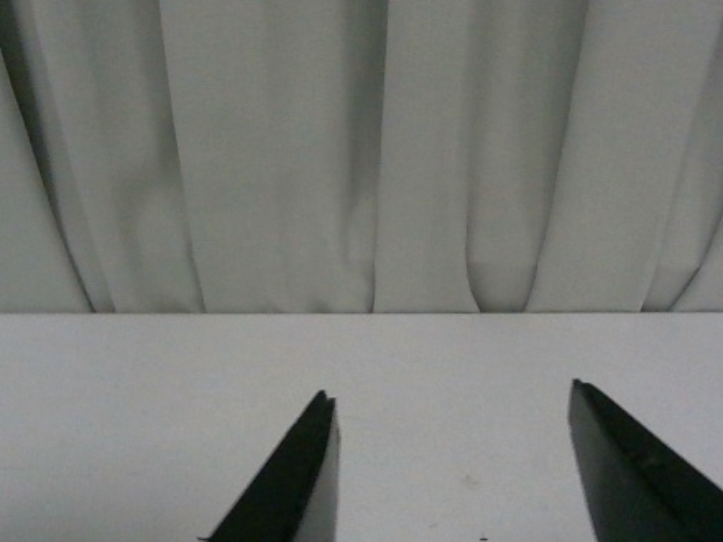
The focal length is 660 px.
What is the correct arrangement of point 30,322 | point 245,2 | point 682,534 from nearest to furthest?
point 682,534 < point 245,2 < point 30,322

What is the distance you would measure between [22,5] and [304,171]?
201 millimetres

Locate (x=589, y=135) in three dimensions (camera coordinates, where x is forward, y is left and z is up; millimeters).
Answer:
(416, -147, 88)

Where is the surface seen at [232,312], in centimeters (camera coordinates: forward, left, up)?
(53.7, 10.5, -3.4)

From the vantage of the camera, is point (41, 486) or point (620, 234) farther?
point (620, 234)

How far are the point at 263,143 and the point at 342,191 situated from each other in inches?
2.56

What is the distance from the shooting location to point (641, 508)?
0.230ft

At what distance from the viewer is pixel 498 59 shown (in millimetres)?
402

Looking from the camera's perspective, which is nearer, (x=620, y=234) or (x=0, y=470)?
(x=0, y=470)

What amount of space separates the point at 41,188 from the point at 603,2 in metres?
0.389

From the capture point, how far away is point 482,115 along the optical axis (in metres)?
0.421

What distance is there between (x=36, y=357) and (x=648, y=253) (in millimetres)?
462

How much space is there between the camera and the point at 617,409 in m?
0.088

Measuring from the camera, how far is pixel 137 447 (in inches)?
16.45

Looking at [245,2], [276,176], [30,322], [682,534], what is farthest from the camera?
[30,322]

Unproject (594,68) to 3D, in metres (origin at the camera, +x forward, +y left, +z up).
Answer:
(0.389, -0.140, 0.123)

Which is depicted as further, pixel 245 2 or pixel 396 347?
pixel 396 347

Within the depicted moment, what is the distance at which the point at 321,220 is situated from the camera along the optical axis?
0.474 metres

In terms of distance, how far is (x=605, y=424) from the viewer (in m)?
0.085

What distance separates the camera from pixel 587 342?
19.98 inches

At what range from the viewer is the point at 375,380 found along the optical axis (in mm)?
472

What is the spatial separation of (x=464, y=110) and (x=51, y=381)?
0.343m

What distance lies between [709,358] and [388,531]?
0.288 metres
